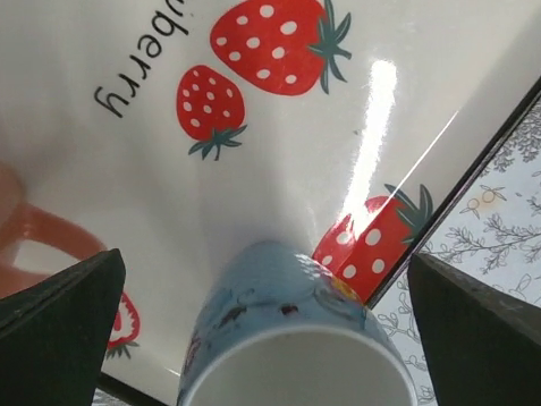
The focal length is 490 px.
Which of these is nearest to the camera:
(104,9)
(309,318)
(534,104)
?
(309,318)

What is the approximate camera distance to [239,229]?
0.25m

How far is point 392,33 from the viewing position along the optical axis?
9.01 inches

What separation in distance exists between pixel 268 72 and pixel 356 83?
0.04m

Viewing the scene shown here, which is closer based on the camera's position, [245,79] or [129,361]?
[245,79]

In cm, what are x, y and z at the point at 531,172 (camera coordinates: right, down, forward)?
(13.9, -1.6, 25.8)

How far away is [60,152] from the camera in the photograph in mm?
232

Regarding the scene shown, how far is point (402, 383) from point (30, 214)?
0.18 m

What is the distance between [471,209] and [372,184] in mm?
58

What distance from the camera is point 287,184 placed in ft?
0.81

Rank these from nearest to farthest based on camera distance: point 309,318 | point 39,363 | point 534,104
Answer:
point 39,363 → point 309,318 → point 534,104

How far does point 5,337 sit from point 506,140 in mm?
243

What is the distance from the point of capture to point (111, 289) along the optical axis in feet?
0.46

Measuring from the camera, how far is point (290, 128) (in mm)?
238

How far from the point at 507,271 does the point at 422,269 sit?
16.6 cm

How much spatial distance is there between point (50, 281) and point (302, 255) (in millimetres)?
144

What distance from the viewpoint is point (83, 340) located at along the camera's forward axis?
117 millimetres

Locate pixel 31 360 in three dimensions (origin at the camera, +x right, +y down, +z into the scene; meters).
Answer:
(-0.046, 0.030, 0.093)

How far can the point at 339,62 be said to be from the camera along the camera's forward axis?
23.1 cm

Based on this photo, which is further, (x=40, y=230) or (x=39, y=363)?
(x=40, y=230)

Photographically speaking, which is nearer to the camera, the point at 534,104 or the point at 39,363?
the point at 39,363

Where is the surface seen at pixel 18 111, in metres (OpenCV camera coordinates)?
(-0.117, -0.042, 0.225)

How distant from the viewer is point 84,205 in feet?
0.79
